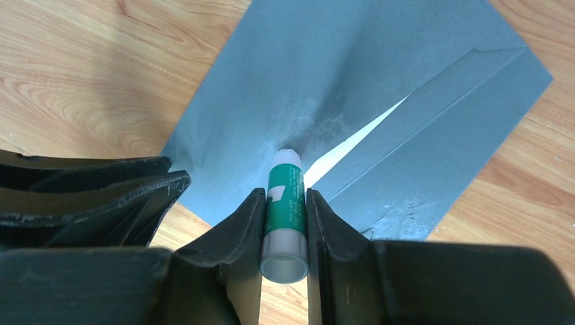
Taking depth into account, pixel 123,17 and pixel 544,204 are 263 mm apart.
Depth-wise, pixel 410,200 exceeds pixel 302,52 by 27 mm.
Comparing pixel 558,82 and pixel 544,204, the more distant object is pixel 544,204.
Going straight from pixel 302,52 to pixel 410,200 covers 108 mm.
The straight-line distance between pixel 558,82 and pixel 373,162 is 92 mm.
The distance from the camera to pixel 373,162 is 174 mm.
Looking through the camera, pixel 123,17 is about 162 mm away.
